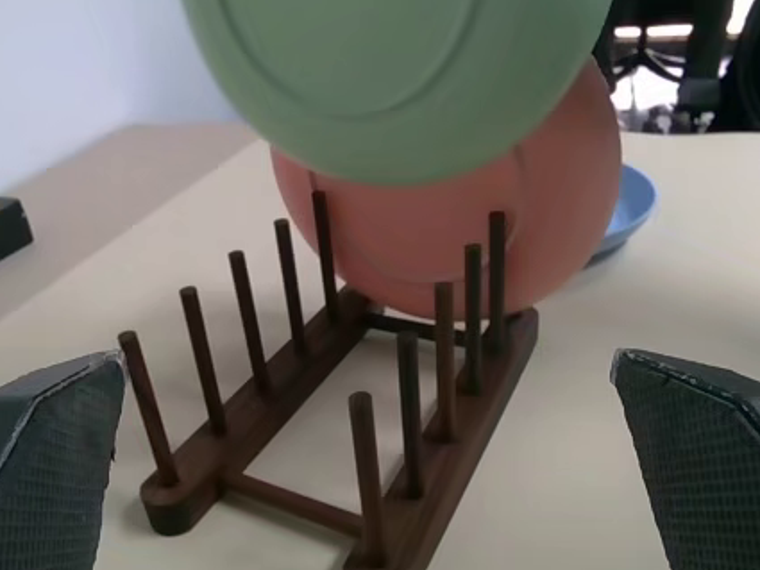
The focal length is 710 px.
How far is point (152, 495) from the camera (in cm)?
30.8
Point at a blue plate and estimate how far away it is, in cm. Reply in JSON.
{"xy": [639, 195], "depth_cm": 48.8}
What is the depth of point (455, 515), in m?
0.29
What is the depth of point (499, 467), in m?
0.32
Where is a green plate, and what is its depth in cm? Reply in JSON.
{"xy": [421, 25], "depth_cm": 23.8}
